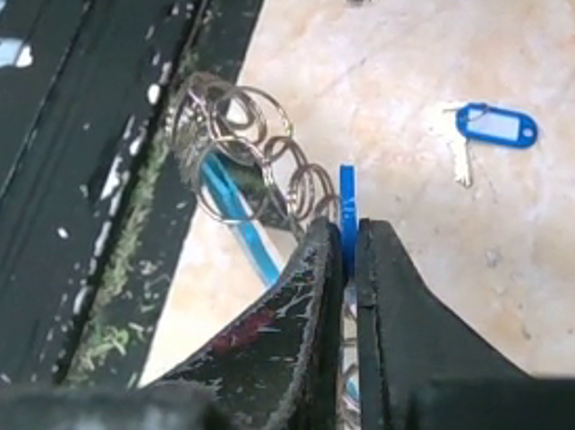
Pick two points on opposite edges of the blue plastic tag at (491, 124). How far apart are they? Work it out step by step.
True span ≈ 4.9 cm
Edge pixels: (455, 117), (537, 133)
Apparent span = √((537 - 455)² + (133 - 117)²) = 84 px
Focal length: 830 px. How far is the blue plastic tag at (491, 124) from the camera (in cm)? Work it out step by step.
Distance from the camera = focal length · true span / apparent span = 830 · 4.9 / 84 = 48.4 cm
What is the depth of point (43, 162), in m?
0.457
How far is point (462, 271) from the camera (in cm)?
44.1
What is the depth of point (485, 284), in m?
0.438
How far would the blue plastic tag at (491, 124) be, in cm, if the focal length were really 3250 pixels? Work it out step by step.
Distance from the camera = focal length · true span / apparent span = 3250 · 4.9 / 84 = 189.6 cm
